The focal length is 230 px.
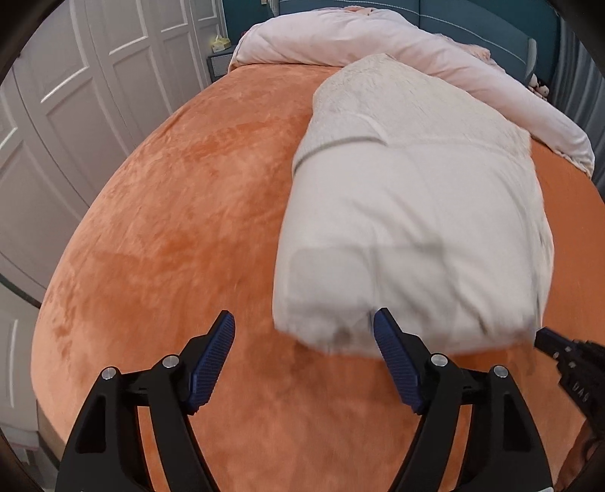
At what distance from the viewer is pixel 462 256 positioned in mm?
108

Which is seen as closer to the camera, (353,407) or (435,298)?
(435,298)

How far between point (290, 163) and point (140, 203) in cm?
21.5

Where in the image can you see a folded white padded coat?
[408,226]

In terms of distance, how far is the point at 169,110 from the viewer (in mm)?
959

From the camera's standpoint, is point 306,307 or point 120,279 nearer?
point 306,307

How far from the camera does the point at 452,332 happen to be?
0.368 ft

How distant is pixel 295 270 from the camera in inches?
5.13

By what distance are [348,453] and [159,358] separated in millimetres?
182

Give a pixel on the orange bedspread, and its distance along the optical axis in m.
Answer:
[181, 211], 0.246 m

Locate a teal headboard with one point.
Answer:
(483, 22)

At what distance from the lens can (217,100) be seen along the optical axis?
0.429m

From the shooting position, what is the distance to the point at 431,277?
0.371 ft

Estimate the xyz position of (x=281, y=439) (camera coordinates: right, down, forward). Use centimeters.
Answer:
(-1.8, 14.4, 14.0)

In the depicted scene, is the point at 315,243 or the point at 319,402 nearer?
the point at 315,243

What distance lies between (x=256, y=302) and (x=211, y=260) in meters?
0.064

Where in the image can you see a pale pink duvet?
(378, 49)

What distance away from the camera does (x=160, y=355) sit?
0.169m

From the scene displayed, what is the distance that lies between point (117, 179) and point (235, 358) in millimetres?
367

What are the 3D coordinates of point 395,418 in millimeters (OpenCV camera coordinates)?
(73, 132, 144)

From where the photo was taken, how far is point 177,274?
0.203 m
